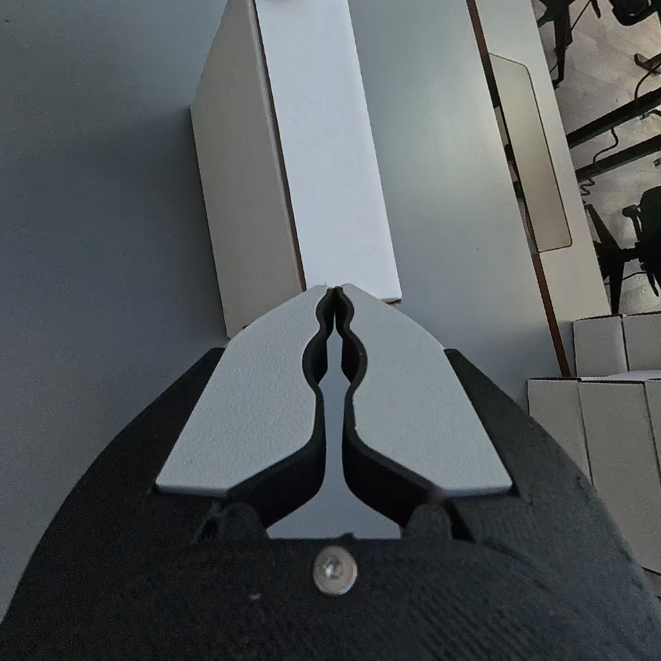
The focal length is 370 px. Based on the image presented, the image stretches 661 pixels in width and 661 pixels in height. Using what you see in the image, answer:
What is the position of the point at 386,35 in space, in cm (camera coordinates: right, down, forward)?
(5.4, -28.5, 34.3)

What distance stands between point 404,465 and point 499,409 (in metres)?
0.026

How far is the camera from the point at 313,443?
2.87 inches

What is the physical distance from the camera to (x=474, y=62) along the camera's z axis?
0.419 metres

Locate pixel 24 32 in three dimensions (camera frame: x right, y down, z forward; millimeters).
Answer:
(-163, -159, 191)

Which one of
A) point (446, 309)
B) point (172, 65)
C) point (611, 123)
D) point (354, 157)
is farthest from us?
point (611, 123)

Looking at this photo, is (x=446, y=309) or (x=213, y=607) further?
(x=446, y=309)

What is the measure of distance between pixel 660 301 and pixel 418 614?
3.476 metres

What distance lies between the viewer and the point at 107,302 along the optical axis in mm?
201

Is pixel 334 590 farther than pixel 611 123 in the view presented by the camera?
No

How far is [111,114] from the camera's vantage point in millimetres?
210

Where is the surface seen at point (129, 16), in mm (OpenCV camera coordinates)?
(-124, -194, 220)

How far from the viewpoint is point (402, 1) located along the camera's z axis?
1.188ft

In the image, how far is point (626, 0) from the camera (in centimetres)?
163.6

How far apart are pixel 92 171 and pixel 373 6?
312 millimetres

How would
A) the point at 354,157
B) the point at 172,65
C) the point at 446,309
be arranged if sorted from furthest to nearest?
the point at 446,309 → the point at 172,65 → the point at 354,157

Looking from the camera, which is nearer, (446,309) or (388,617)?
(388,617)

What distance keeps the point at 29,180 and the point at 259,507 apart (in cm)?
21.3

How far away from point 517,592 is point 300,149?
0.153 metres

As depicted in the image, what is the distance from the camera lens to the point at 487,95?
0.425 metres

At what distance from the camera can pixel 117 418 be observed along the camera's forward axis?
7.83 inches

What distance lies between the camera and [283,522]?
0.242 metres
